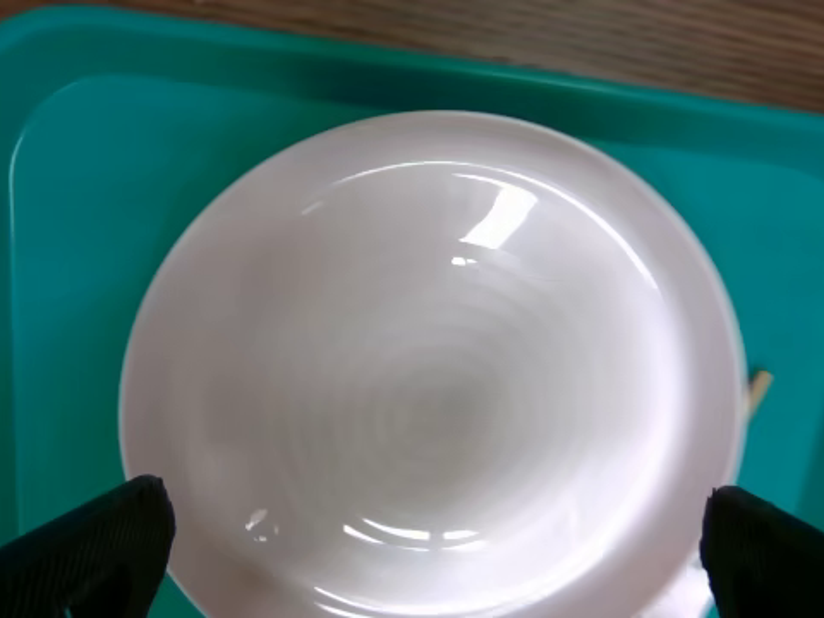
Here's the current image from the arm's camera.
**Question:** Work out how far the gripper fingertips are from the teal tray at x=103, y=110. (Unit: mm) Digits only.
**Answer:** 149

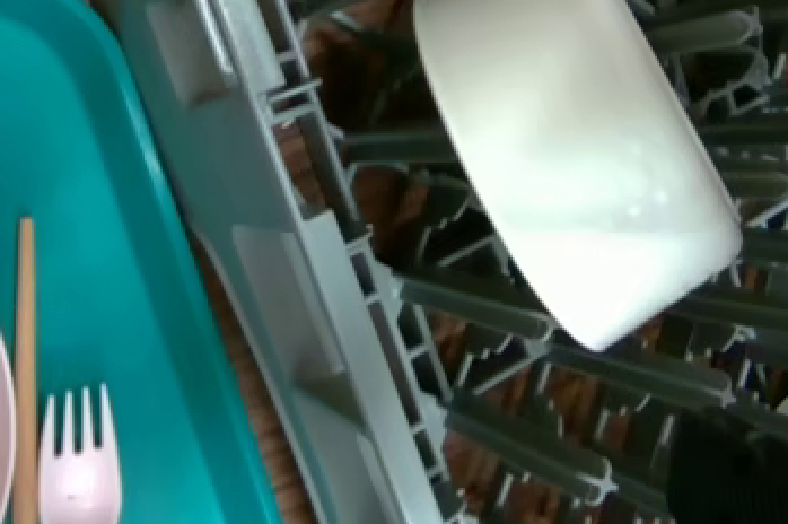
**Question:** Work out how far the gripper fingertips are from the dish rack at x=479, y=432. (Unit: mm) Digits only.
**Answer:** 171

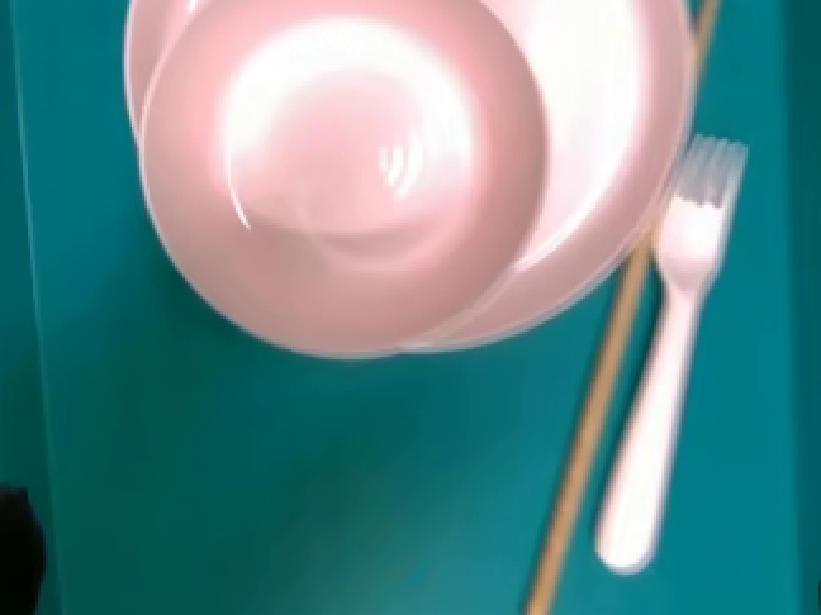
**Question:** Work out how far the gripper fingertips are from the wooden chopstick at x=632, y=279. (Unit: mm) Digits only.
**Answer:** 213

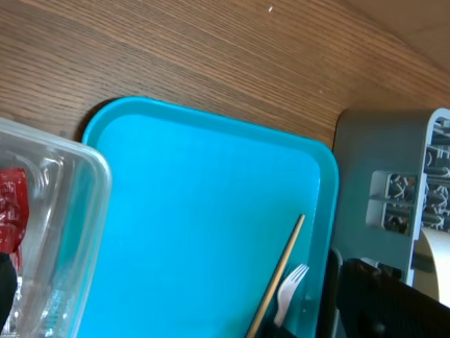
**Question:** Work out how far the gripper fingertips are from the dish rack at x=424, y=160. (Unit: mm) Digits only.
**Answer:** 340

